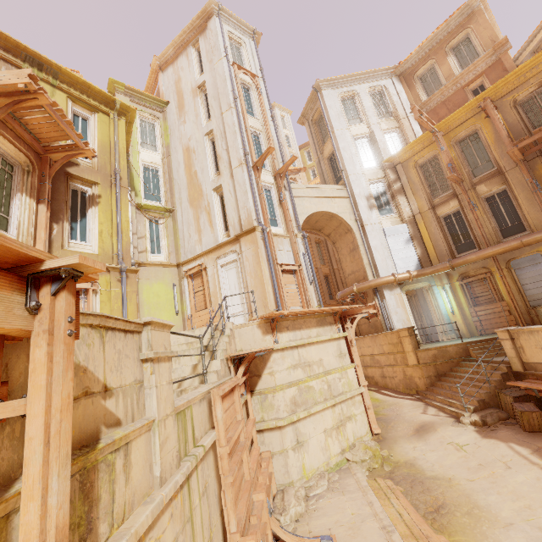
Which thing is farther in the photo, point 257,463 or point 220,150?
point 220,150

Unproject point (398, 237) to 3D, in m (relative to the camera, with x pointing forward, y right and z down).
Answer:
(17.39, 8.18, -2.15)

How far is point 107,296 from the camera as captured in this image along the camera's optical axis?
9.98 meters

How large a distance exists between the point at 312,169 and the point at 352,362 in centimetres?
4264

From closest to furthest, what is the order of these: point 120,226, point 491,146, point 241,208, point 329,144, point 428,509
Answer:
point 428,509
point 120,226
point 241,208
point 491,146
point 329,144

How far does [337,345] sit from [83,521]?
32.9 feet

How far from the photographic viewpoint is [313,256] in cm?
2802

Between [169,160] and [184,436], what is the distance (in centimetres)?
1800

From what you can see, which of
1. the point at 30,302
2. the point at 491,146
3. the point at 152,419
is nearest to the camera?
the point at 30,302

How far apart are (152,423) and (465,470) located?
919 centimetres

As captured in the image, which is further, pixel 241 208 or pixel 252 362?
pixel 241 208

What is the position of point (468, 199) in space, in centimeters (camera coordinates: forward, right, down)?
(1525, 1113, -403)

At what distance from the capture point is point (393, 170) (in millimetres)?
18734

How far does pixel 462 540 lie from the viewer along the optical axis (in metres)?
5.64

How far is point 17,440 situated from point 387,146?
22516 mm

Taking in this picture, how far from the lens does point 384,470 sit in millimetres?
8438

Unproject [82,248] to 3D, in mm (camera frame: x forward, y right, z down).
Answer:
(10258, -7132, -849)

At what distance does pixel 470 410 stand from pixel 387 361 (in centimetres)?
566

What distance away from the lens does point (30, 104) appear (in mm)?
7887

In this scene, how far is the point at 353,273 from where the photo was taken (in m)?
18.4

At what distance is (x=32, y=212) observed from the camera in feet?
29.0

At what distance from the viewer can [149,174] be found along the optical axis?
1745 centimetres
